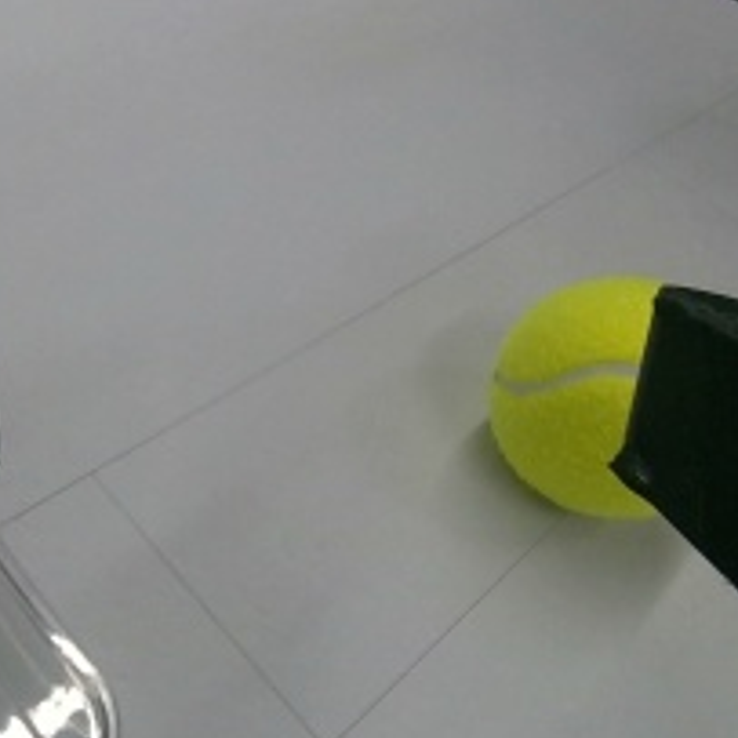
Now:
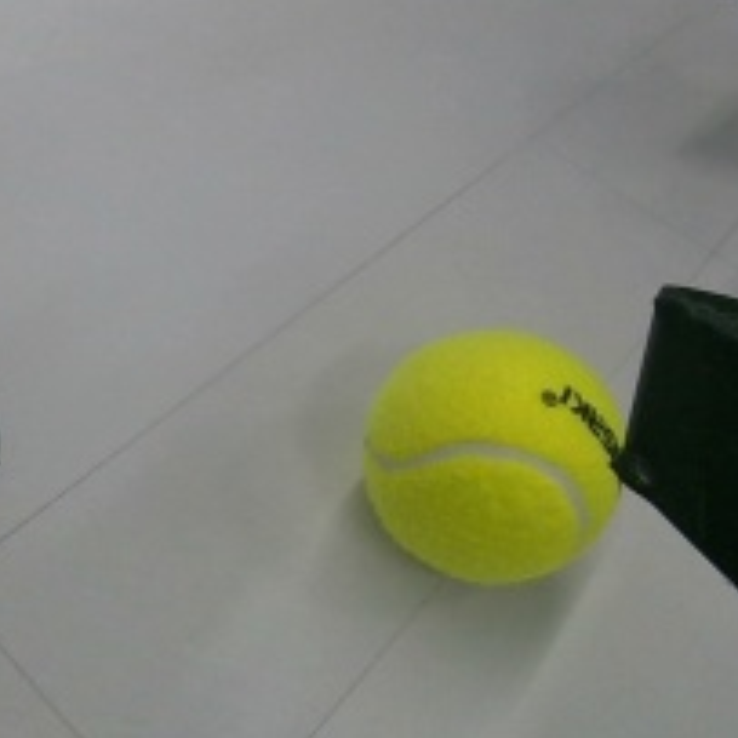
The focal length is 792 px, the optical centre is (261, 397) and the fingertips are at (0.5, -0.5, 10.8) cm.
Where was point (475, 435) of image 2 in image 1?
[613, 356]
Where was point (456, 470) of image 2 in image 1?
[593, 388]
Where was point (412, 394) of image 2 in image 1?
[549, 325]
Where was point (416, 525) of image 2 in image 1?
[547, 447]
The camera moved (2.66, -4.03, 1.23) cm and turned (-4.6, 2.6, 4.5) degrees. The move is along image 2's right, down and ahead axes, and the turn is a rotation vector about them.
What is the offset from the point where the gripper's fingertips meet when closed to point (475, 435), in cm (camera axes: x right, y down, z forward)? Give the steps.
Same point in image 1: (613, 356)
Lens distortion: small
With the camera's turn undone = (613, 356) rotated by (4.6, -2.6, -4.5) degrees = (567, 267)
Shift in y = 267 - 435 = -168 px
Pixels from centre = 267 - 397 = -130 px
Depth = (focal length × move down - pixels from centre × move ahead) / shift = (792 × (-4.03) - (-130) × 1.23) / (-168) = (-3191.76 - (-159.9)) / (-168) = -3031.86 / (-168) = 18.0 cm
Right of the camera = (x - centre x) × depth / focal length = (475 - 261) × 18.0 / 792 = 4.9 cm
Down from the camera = (y - centre y) × depth / focal length = (435 - 397) × 18.0 / 792 = 0.9 cm
From the fingertips = (right, down, depth) - fingertips = (4.9, 0.9, 18.0) - (0.5, -0.5, 10.8) = (4.4, 1.4, 7.2) cm
Between the fingers? no
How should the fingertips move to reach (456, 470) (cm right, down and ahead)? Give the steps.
Same point in image 1: (593, 388)
Lens distortion: small
With the camera's turn undone = (593, 388) rotated by (4.6, -2.6, -4.5) degrees = (549, 301)
Shift in y = 301 - 470 = -169 px
Pixels from centre = 301 - 397 = -96 px
Depth = (focal length × move down - pixels from centre × move ahead) / shift = (792 × (-4.03) - (-96) × 1.23) / (-169) = (-3191.76 - (-118.08)) / (-169) = -3073.68 / (-169) = 18.2 cm
Right of the camera = (x - centre x) × depth / focal length = (456 - 261) × 18.2 / 792 = 4.5 cm
Down from the camera = (y - centre y) × depth / focal length = (470 - 397) × 18.2 / 792 = 1.7 cm
From the fingertips = (right, down, depth) - fingertips = (4.5, 1.7, 18.2) - (0.5, -0.5, 10.8) = (4.0, 2.2, 7.4) cm
Between the fingers? no
